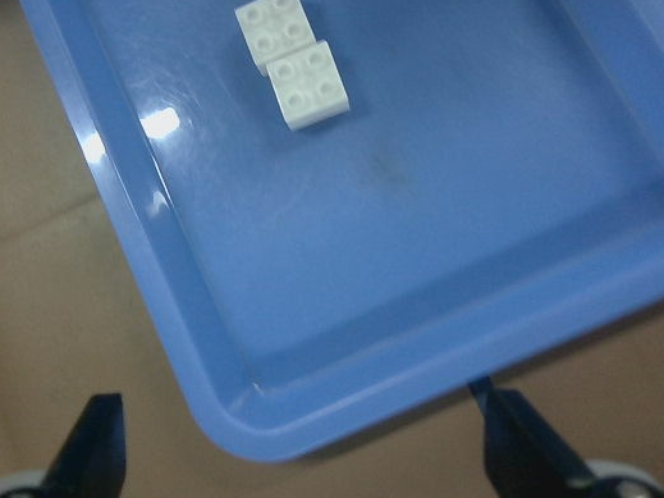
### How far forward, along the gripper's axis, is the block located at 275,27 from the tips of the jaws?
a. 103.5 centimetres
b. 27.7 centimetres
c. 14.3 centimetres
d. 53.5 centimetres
c. 14.3 centimetres

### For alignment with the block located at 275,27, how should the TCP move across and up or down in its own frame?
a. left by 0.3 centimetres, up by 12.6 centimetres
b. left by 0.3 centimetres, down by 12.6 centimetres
a. left by 0.3 centimetres, up by 12.6 centimetres

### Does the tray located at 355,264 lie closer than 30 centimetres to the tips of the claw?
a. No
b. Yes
b. Yes

